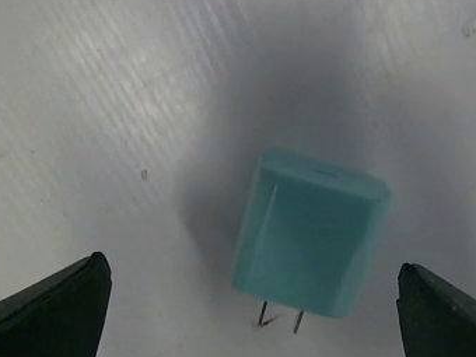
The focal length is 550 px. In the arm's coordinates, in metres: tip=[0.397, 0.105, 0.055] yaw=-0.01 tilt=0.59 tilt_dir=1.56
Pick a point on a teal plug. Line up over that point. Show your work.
Teal plug: at (314, 214)
Spot straight below the gripper: (254, 250)
Error right in the picture ≈ 0.018 m
Error up in the picture ≈ 0.012 m
Picture right, in the arm's axes = (cos(yaw), sin(yaw)) = (cos(-0.01), sin(-0.01)) = (1.000, -0.010)
Picture up, in the arm's axes = (-sin(yaw), cos(yaw)) = (0.010, 1.000)
Move = error right × picture right + error up × picture up = 0.018 × (1.000, -0.010) + 0.012 × (0.010, 1.000) = (0.018, 0.012) m
Goal = tip + move = (0.397, 0.105) + (0.018, 0.012) = (0.415, 0.117) m
Distance to move = √(0.018² + 0.012²) = 0.022 m
Lined up already (within 0.02 m)? 0.022 ≥ 0.02, so no
